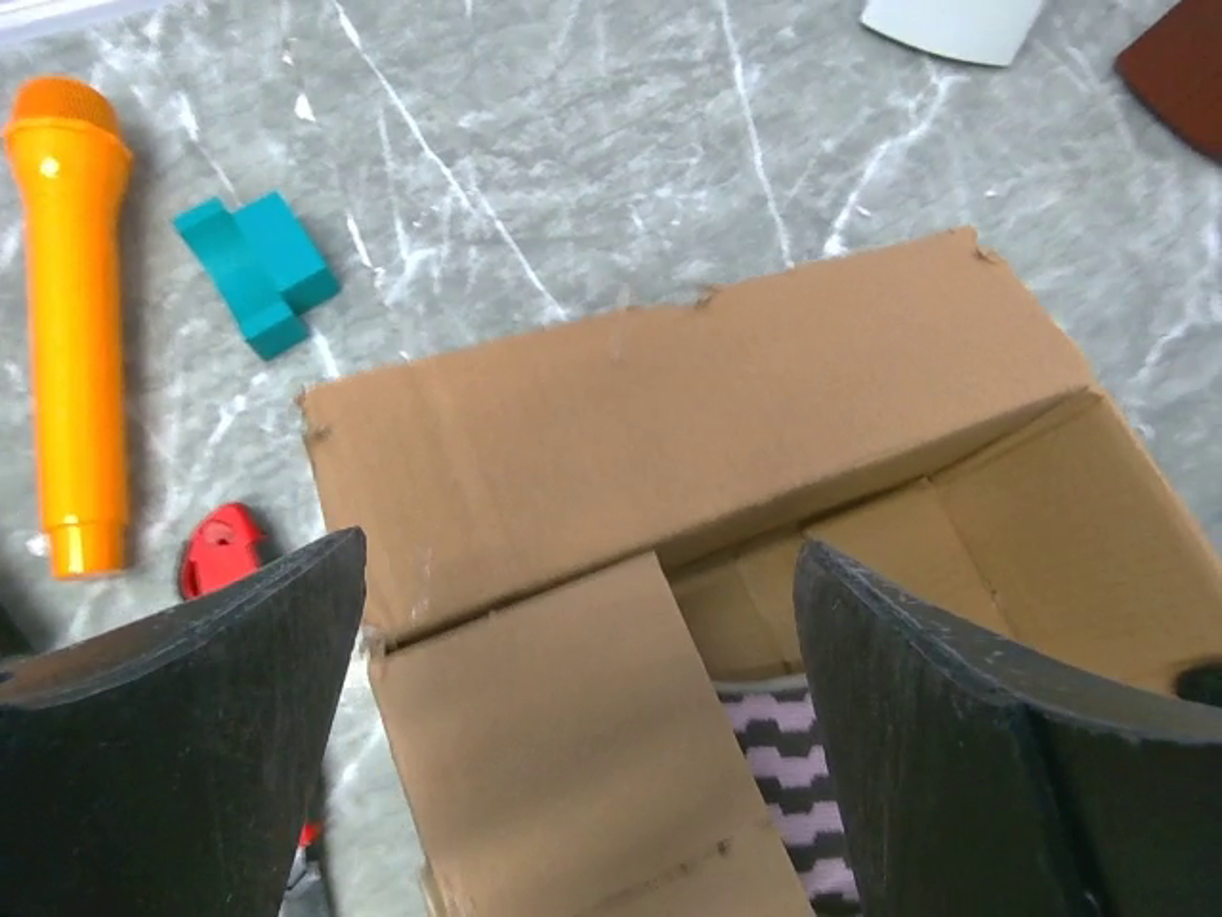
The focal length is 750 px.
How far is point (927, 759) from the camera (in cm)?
8.5
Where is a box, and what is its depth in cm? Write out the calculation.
Location: (575, 491)
Edge pixels: (377, 695), (1174, 495)
Apparent size = sqrt((1174 - 377)^2 + (695 - 495)^2) = 822 px
True size ≈ 27.7 cm
Depth = focal length * true size / apparent size = 750 * 27.7 / 822 = 25.3 cm
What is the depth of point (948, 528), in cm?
34.5
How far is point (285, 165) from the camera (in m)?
0.387
